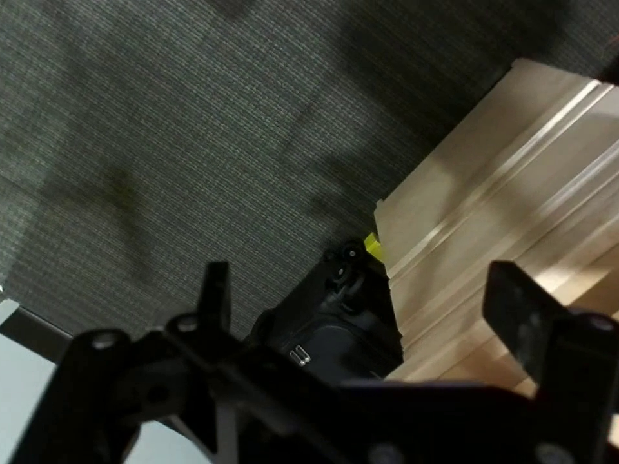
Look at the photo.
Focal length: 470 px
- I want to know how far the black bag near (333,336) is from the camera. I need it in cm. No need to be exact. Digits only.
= 96
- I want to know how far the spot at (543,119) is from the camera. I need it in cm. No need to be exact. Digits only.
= 67
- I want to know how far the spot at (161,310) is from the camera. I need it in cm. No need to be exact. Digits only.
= 123
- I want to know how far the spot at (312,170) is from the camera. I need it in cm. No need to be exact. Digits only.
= 106
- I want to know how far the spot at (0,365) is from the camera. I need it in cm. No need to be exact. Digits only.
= 113
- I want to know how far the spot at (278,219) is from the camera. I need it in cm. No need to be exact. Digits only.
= 111
